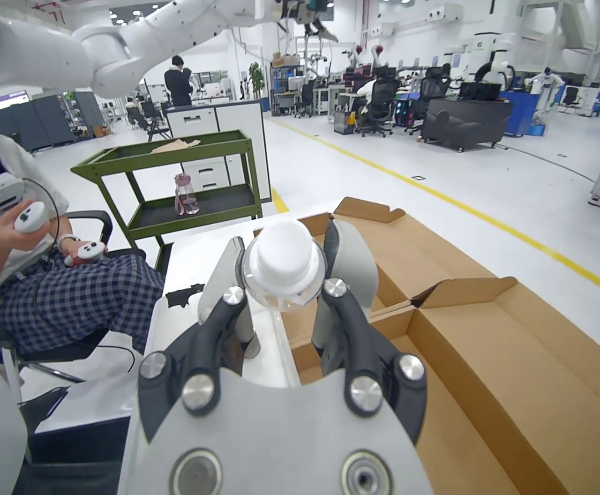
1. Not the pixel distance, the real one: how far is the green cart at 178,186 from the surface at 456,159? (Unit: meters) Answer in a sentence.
The Euclidean distance from the green cart at 178,186 to the surface at 456,159 measures 3.41 m.
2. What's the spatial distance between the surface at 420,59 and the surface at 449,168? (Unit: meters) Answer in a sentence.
The surface at 420,59 and the surface at 449,168 sit about 4.66 m from each other.
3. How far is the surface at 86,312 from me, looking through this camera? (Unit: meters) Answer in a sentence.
The range from the camera to the surface at 86,312 is 0.52 m.
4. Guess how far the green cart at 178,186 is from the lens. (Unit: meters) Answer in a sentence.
The green cart at 178,186 sits 1.19 m from the camera.
